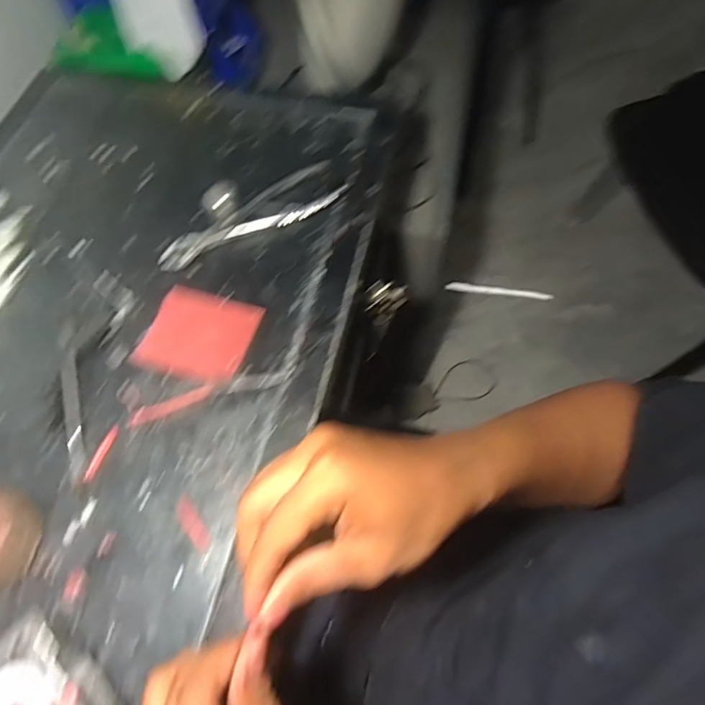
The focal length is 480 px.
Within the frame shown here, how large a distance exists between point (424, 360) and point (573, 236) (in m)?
0.552

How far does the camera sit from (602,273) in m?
1.316

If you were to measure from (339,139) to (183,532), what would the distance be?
451mm

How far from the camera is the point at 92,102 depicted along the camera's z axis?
60.2 cm

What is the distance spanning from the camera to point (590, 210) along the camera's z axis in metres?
1.340

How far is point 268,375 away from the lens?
0.434m

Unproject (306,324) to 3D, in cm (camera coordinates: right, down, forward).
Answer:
(-4.4, -2.6, 45.8)

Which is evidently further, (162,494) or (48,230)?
(48,230)

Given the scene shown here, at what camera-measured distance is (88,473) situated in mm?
402

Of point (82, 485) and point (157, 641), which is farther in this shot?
point (82, 485)

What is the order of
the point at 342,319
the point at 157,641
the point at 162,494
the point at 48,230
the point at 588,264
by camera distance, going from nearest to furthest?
the point at 157,641
the point at 162,494
the point at 342,319
the point at 48,230
the point at 588,264

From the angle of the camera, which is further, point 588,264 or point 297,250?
point 588,264

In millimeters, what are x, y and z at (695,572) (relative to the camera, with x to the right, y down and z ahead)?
(167, 107, 236)

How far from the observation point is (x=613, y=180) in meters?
1.248

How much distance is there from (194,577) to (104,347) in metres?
0.227

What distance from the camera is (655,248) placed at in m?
1.215

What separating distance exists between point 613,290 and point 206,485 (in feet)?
4.168

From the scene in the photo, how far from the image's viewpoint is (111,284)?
478 millimetres

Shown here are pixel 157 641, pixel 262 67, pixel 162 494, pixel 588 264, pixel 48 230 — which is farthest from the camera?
pixel 588 264

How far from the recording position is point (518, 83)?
1.327 meters

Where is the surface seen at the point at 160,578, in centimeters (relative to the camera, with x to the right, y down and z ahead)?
(-14.6, 17.1, 36.7)

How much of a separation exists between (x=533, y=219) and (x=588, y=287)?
0.796ft

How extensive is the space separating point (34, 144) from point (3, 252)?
0.154m
